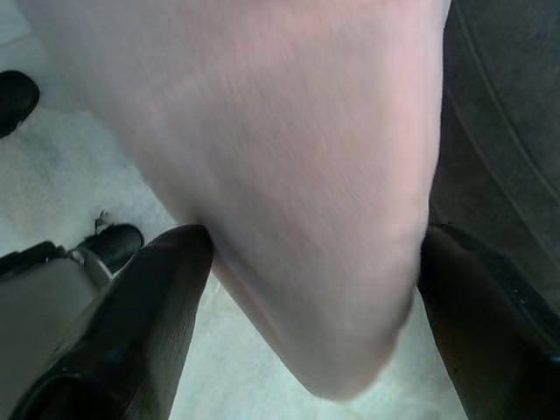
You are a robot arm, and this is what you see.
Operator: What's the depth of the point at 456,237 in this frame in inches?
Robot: 3.0 inches
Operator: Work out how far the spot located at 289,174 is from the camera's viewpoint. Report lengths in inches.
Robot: 2.7 inches
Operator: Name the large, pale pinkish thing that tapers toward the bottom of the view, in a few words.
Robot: Possibly bare skin, like an arm
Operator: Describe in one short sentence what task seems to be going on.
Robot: The black gripper seems to be closing on or holding something pale and skin-like.
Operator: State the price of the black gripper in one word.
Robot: Unknown
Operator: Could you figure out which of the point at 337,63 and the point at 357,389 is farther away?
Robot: The point at 357,389
